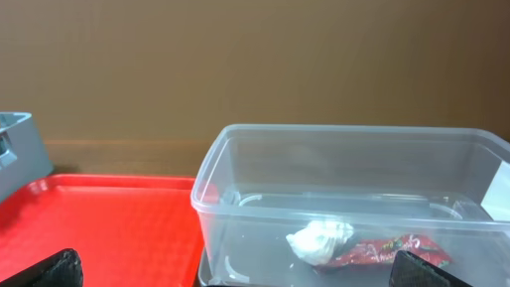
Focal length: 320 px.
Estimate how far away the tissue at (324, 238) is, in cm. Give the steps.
Real size ≈ 5.3 cm
Edge pixels: (296, 254), (350, 225)
Size in pixels = √((350 - 296)² + (254 - 225)²) = 61 px
Distance = focal length × real size / size in pixels = 320 × 5.3 / 61 = 27.8 cm
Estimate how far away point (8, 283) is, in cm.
7.0
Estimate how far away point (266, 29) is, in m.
0.550
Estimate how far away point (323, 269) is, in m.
0.285
